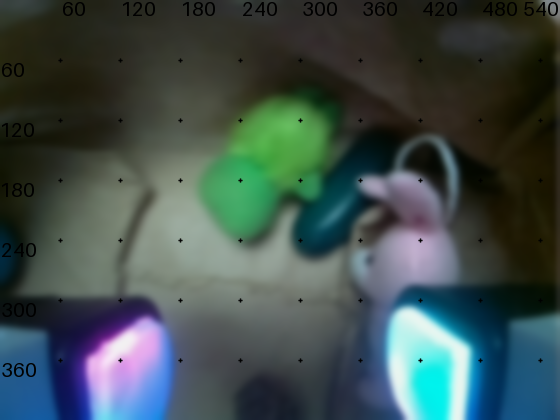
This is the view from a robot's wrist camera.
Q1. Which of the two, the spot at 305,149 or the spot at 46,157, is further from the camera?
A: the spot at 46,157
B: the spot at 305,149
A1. A

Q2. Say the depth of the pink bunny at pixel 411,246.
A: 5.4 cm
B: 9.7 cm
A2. B

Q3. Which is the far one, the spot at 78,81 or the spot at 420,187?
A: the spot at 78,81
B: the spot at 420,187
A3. A

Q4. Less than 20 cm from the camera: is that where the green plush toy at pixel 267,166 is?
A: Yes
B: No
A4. A

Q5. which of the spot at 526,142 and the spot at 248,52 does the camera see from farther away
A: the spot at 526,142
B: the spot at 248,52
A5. B

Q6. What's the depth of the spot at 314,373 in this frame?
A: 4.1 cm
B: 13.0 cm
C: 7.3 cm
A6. B

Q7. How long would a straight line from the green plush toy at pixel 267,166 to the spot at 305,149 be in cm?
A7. 1.6 cm

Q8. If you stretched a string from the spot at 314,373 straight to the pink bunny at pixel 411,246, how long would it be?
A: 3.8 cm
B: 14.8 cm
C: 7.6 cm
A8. C

